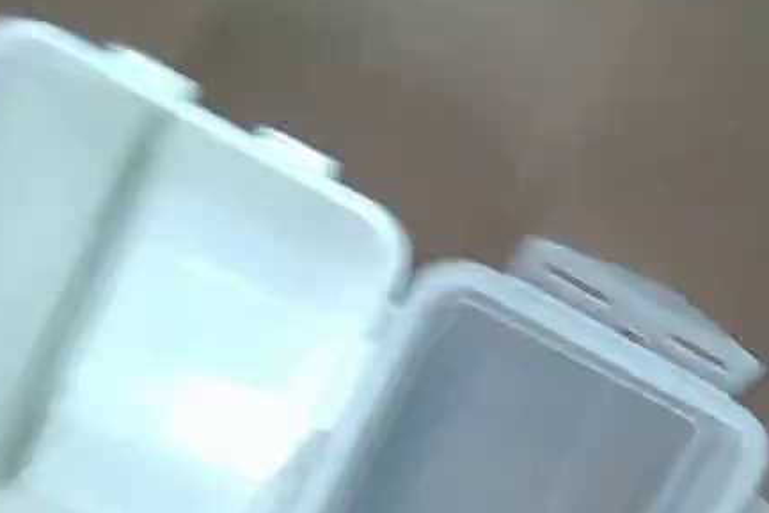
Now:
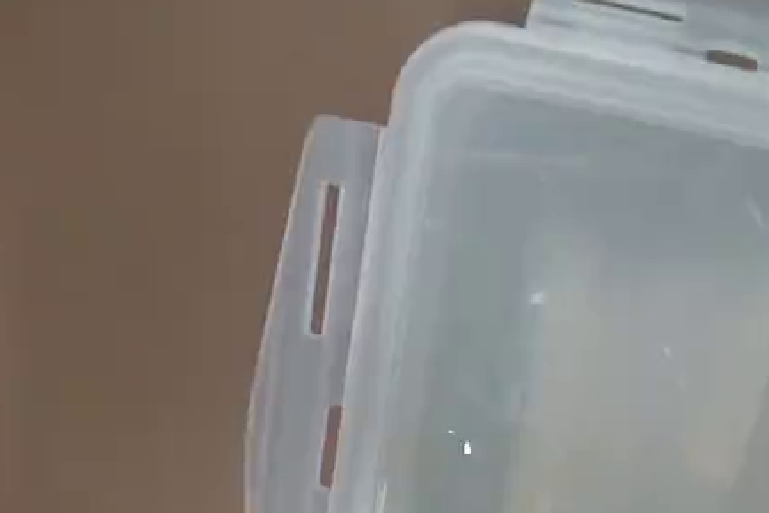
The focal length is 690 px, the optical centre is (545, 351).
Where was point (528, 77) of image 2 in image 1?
[52, 65]
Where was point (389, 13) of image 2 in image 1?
out of view
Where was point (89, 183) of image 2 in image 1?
out of view
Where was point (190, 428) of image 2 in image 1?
out of view
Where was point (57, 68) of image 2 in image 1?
out of view
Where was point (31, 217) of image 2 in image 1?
out of view
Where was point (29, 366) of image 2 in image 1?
out of view
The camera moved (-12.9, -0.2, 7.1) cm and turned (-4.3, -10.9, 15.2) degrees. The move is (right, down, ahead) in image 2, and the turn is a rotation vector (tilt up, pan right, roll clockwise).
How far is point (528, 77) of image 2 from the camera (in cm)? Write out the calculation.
In image 1: (52, 65)
Lens distortion: small
Corrected for the turn = (52, 65) rotated by (4.3, 10.9, -15.2) degrees = (162, 152)
Disparity in x = 162 − 528 = -366 px
Pixels from centre = 162 − 545 = -383 px
Depth = (focal length × move right − pixels from centre × move ahead) / disparity = (690 × (-12.9) − (-383) × 7.1) / (-366) = (-8901 − (-2719.3)) / (-366) = -6181.7 / (-366) = 16.9 cm
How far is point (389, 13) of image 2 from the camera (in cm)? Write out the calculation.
In image 1: out of view, so can't triangulate
Depth by eye ≈ 25.8 cm
